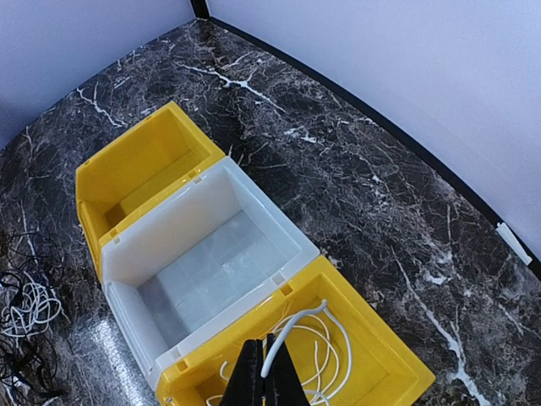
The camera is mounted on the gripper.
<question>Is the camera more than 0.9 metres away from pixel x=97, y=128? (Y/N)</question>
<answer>N</answer>
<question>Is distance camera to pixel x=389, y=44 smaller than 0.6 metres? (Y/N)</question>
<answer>Y</answer>
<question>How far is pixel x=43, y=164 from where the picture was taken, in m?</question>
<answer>Pixel x=43, y=164 sits about 0.429 metres away.</answer>
